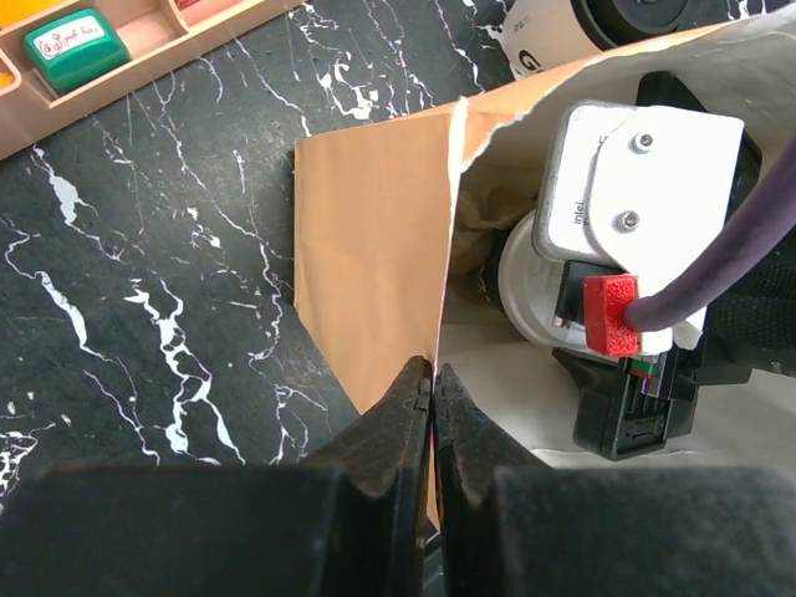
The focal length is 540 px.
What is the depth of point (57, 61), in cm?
25.4
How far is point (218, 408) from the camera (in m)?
0.36
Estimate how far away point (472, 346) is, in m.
0.31
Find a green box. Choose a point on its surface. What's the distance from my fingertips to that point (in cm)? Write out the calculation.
Where the fingertips would meet: at (430, 368), depth ≈ 14.9 cm
Green box: at (74, 49), depth ≈ 25.5 cm
Forward = object depth - fingertip depth = 25.5 - 14.9 = 10.6 cm
Right of the fingertips ≈ -17.3 cm
Down from the fingertips ≈ -14.0 cm
Distance = √(forward² + right² + down²) = √(10.6² + (-17.3)² + (-14.0)²) = 24.7 cm
